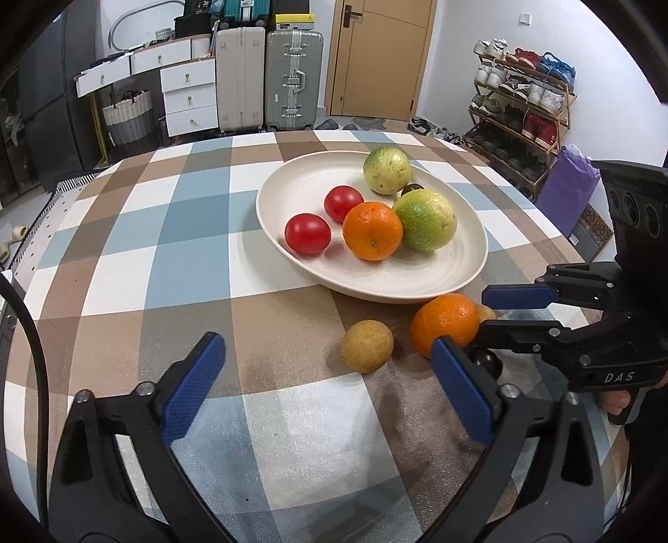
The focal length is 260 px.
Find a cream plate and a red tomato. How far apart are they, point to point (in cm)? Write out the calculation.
Cream plate: at (411, 276), depth ≈ 21.2 cm
Red tomato: at (342, 199), depth ≈ 23.2 cm
Difference across the image ≈ 9.2 cm
Depth difference = 23.2 − 21.2 = 2.0 cm
Distance = √(difference across the image² + depth difference²) = √(9.2² + 2.0²) = 9.4 cm
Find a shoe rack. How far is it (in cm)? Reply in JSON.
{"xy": [476, 114], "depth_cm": 146.6}
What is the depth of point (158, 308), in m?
0.169
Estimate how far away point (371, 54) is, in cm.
176.3
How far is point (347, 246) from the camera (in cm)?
21.4
